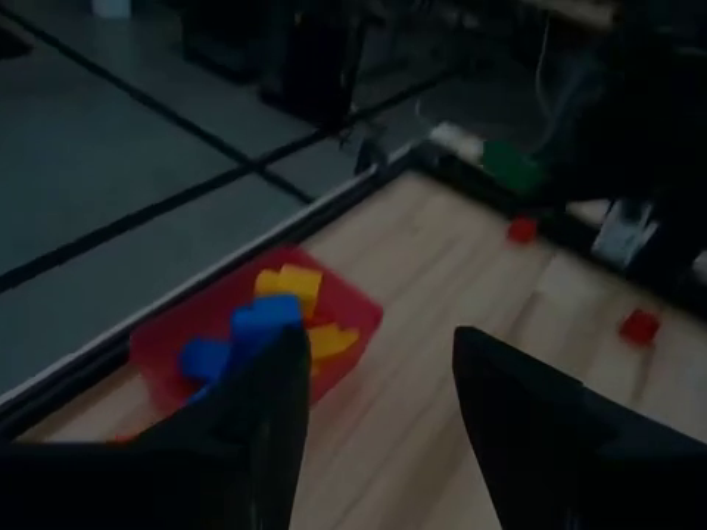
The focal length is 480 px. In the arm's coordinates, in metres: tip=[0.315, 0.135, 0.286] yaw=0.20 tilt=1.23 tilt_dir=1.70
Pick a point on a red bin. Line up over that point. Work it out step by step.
Red bin: at (173, 342)
Going straight down, the gripper lands: below the picture
Error right in the picture ≈ -0.113 m
Error up in the picture ≈ 0.194 m
Picture right, in the arm's axes = (cos(yaw), sin(yaw)) = (cos(0.20), sin(0.20)) = (0.980, 0.199)
Picture up, in the arm's axes = (-sin(yaw), cos(yaw)) = (-0.199, 0.980)
Move = error right × picture right + error up × picture up = -0.113 × (0.980, 0.199) + 0.194 × (-0.199, 0.980) = (-0.149, 0.168) m
New position = tip + move = (0.315, 0.135) + (-0.149, 0.168) = (0.166, 0.303) m
Distance to move = √((-0.149)² + 0.168²) = 0.225 m
Lined up before the move (within 0.02 m)? 0.225 ≥ 0.02, so no
